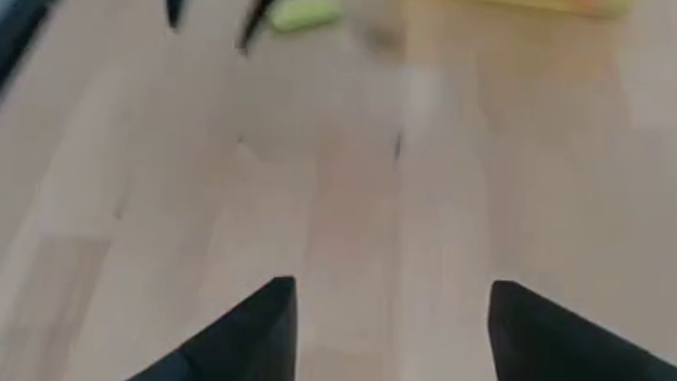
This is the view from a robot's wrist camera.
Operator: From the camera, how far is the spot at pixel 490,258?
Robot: 276 millimeters
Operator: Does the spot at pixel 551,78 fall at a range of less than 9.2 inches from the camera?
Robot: nope
